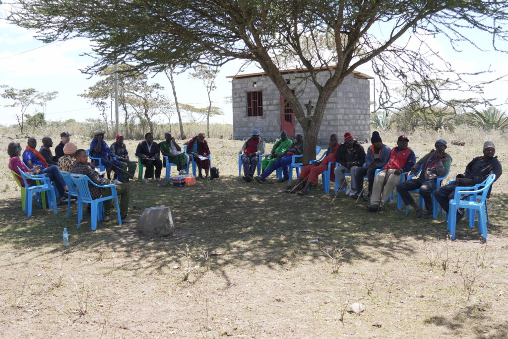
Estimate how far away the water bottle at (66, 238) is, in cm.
640.0
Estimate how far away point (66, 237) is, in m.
6.366
